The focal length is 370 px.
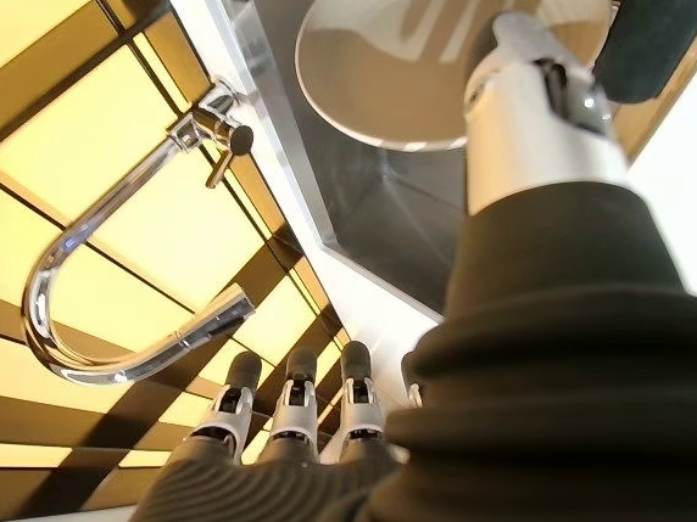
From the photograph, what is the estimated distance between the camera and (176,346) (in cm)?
33.5

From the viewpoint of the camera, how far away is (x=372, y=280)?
2.297ft

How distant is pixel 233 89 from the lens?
0.444m

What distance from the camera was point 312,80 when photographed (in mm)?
227

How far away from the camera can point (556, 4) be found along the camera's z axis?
8.05 inches

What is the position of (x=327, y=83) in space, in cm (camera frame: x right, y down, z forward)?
(-1.4, -10.8, 22.9)

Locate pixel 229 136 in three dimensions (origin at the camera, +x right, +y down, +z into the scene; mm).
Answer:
(-133, -138, 409)

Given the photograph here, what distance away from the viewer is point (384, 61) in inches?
9.42

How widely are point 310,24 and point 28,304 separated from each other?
398mm

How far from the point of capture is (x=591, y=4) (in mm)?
192

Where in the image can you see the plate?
[430,61]

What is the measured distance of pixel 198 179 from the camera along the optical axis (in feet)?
1.980
